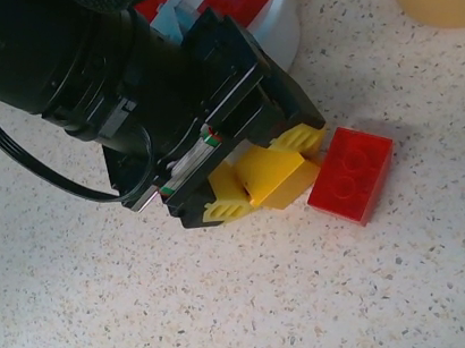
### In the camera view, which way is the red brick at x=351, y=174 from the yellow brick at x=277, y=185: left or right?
right

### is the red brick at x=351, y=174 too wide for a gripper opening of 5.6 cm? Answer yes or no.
no

